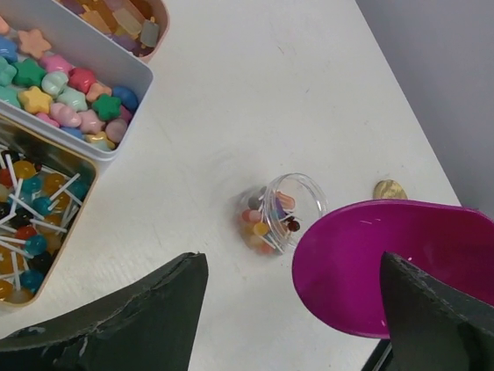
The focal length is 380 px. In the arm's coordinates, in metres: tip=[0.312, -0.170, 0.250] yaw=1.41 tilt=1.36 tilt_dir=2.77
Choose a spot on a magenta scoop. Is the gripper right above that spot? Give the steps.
Magenta scoop: at (448, 239)
Spot straight below the gripper: (291, 261)
Offset right in the image ≈ 0.067 m
Offset up in the image ≈ 0.017 m
Image right, in the arm's axes = (cos(yaw), sin(yaw)) = (cos(1.41), sin(1.41)) = (0.160, 0.987)
Image up, in the arm's axes = (-sin(yaw), cos(yaw)) = (-0.987, 0.160)
Move = offset right * image right + offset up * image up = 0.067 * (0.160, 0.987) + 0.017 * (-0.987, 0.160) = (-0.006, 0.069) m
Target = tip + move = (0.312, -0.170) + (-0.006, 0.069) = (0.306, -0.101) m
Length of the move = sqrt((-0.006)^2 + 0.069^2) = 0.069 m
Lined up (within 0.02 m)? 0.069 >= 0.02, so no
